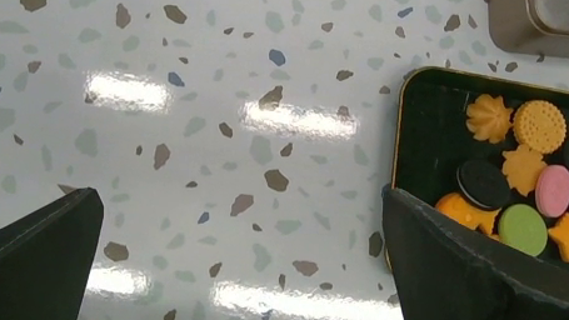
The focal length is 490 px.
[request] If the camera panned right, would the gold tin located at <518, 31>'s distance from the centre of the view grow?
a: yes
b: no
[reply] b
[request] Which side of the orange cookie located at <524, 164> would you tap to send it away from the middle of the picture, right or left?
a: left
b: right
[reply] a
